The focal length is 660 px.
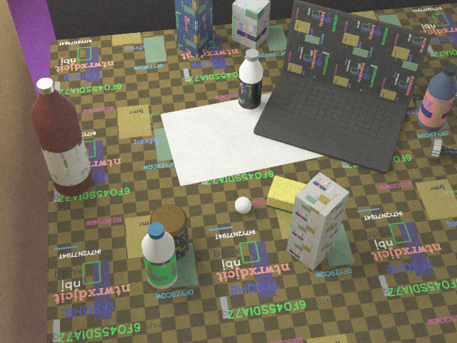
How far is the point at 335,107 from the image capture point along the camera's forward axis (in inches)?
63.99

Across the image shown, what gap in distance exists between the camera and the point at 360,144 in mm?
1554

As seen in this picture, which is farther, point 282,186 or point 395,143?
point 395,143

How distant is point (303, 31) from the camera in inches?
63.21

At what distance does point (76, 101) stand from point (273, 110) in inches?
19.34

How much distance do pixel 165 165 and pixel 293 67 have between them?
16.88 inches

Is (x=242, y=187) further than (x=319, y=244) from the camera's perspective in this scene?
Yes

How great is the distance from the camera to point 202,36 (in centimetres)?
170.5

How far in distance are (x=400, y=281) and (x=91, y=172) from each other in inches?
27.95

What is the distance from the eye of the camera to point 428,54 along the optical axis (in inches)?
69.40

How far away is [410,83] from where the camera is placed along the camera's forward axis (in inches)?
62.48

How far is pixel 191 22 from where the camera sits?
1.656 m

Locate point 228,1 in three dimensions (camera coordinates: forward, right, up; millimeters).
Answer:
(1960, -1, 505)

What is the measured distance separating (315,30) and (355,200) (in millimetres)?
429

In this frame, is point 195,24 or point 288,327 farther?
point 195,24

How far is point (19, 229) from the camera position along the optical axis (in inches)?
59.56

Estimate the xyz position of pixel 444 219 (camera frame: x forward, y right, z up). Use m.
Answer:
(1.445, 0.474, -0.106)

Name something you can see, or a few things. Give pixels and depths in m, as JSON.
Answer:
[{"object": "bottle", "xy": [438, 99], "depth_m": 1.513}]
